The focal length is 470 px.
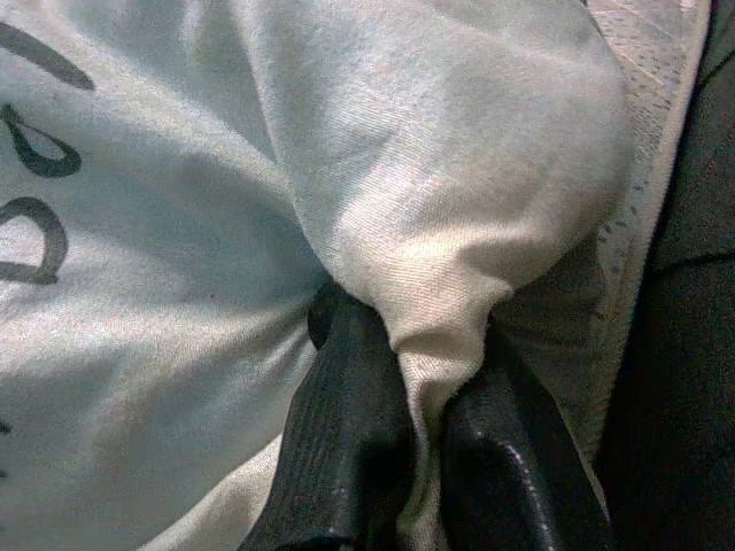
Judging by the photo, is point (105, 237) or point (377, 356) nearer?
point (377, 356)

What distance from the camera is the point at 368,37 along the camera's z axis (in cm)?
6.8

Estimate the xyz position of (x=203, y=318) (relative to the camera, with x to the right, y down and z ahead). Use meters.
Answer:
(-0.032, 0.009, 0.087)

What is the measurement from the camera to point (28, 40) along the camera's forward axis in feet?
0.274

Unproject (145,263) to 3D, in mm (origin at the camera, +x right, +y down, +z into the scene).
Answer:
(-42, -1, 87)

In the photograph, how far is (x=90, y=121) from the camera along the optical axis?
0.273ft

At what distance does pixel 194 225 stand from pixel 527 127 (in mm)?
61

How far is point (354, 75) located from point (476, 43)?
0.061 ft

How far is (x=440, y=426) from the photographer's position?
2.50 inches

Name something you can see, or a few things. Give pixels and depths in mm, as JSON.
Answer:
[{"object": "pillow", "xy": [346, 172], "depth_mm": 69}]

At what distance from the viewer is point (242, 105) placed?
8.0 cm

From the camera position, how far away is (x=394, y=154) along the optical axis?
0.214ft

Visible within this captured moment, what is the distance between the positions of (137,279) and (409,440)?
0.058m

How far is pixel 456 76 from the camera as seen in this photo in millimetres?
66

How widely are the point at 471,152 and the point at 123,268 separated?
2.57 inches

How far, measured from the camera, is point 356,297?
0.232 feet

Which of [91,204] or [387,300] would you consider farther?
[91,204]
